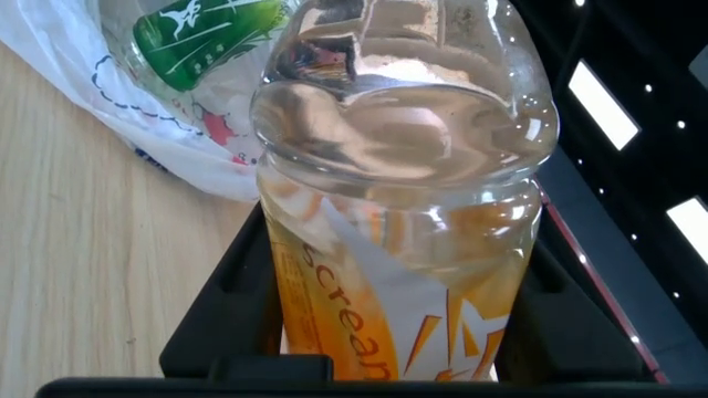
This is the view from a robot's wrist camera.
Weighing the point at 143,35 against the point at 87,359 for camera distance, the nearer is the point at 87,359.
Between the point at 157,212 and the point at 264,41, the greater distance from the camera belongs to the point at 264,41.
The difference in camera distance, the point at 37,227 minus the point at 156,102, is -0.079 m.
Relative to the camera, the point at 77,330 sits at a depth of 0.165 m.
